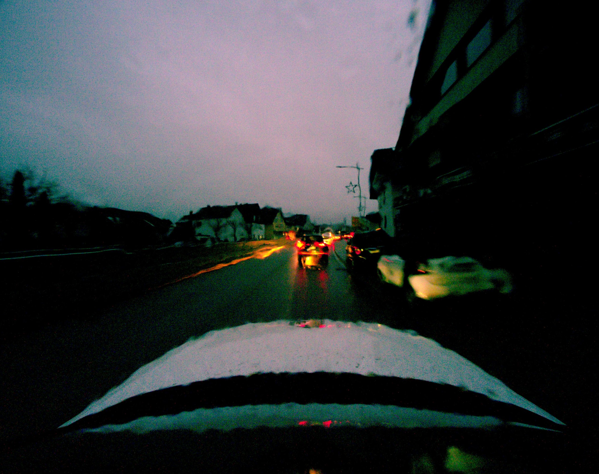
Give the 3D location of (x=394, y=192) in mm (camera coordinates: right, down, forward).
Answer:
(8745, -4096, 21593)

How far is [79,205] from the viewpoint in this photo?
50.4 feet

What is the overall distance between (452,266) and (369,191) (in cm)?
3194

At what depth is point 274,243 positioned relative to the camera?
28.4m

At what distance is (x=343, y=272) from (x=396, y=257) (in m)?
4.43

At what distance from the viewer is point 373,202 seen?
34.4 meters

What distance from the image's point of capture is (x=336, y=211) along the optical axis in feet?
118

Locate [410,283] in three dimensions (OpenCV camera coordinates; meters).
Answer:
(2.04, 0.90, 4.27)

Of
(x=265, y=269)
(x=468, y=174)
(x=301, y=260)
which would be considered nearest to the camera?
(x=468, y=174)

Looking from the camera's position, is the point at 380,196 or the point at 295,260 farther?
the point at 380,196

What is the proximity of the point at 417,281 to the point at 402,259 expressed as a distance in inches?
25.4

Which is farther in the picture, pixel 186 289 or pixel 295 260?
pixel 295 260

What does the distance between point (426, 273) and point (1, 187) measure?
3091cm

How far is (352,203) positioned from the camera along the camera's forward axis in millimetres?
35265

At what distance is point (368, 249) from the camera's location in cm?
905

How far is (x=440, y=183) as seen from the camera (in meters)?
8.84

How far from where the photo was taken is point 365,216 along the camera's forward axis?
1381 inches

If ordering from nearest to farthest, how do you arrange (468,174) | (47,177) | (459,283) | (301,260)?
(459,283), (468,174), (301,260), (47,177)

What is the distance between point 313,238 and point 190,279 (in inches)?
263

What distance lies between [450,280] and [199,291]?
625cm

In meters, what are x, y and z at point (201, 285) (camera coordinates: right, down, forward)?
(-3.30, 1.60, 7.27)

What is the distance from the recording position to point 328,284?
7.18m

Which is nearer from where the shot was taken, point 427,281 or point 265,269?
point 427,281
